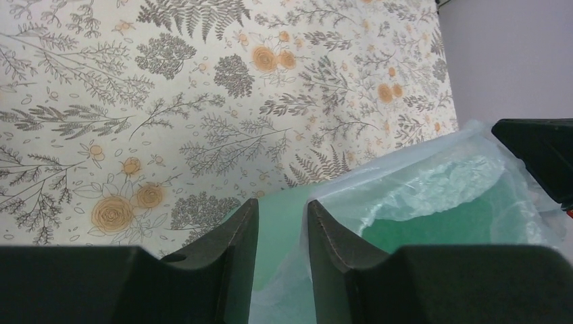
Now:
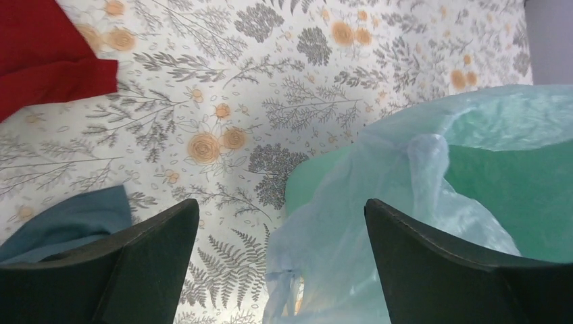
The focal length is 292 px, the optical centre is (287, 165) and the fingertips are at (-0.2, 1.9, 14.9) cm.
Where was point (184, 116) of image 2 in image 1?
[81, 180]
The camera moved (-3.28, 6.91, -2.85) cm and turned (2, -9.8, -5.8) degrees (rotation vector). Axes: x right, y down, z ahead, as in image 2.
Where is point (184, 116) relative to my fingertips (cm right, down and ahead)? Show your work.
In image 1: (81, 180)
Lens distortion: small
Without the rotation = (81, 180) rotated by (-2, 9.8, 5.8) degrees = (147, 172)
Disparity in y = 172 - 116 = 56 px
Pixels from centre = 172 - 165 = 7 px
Depth = (focal length · move down - pixels from centre · move ahead) / disparity = (292 · 6.91 - 7 · (-2.85)) / 56 = (2017.72 - (-19.95)) / 56 = 2037.67 / 56 = 36.4 cm
Right of the camera ≈ -13.0 cm
Down from the camera ≈ -6.1 cm
Offset = (right, down, depth) - fingertips = (-13.0, -6.1, 36.4) - (-0.2, 1.9, 14.9) = (-12.8, -8.0, 21.5) cm
Between the fingers? no
